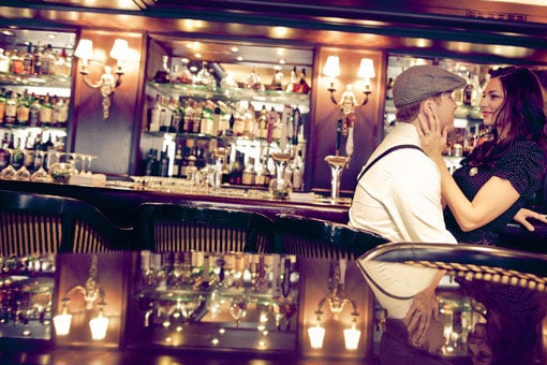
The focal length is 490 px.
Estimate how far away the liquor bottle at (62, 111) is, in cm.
505.9
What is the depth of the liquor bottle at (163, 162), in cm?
520.7
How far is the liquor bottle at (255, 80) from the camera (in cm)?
514.5
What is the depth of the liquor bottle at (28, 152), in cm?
521.5
